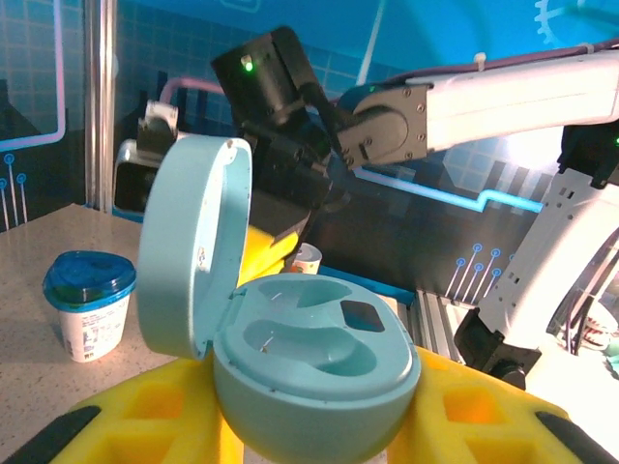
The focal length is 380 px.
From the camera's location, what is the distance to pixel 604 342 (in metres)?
0.719

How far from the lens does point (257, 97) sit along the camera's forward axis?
0.276 metres

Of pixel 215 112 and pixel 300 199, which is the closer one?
pixel 300 199

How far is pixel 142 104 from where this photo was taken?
29.78 inches

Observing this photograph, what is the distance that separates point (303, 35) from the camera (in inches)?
25.88

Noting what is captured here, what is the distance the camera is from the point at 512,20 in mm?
598

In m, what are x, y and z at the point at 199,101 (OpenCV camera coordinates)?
(-0.214, -0.255, 0.733)

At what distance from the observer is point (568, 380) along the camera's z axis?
2.071 ft

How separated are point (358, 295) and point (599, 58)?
0.342m

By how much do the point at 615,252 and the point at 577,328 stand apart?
0.518 ft

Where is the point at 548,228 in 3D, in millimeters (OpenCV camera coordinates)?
(248, -3, 387)

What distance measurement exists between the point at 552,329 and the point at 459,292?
0.196 meters

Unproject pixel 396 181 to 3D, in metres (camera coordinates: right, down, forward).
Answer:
(0.166, -0.096, 0.721)

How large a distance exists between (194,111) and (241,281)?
2.128 feet

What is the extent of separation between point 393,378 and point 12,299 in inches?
24.19

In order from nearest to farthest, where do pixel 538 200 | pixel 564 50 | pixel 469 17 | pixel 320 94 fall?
pixel 320 94 → pixel 564 50 → pixel 469 17 → pixel 538 200

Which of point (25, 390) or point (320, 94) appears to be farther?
point (25, 390)

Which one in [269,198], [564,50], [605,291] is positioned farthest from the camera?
[605,291]

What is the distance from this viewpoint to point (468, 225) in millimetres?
727

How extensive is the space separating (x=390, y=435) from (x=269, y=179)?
178 mm

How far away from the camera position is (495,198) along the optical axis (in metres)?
0.702

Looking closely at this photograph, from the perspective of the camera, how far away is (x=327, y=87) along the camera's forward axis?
2.237 feet

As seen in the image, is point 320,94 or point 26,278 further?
point 26,278
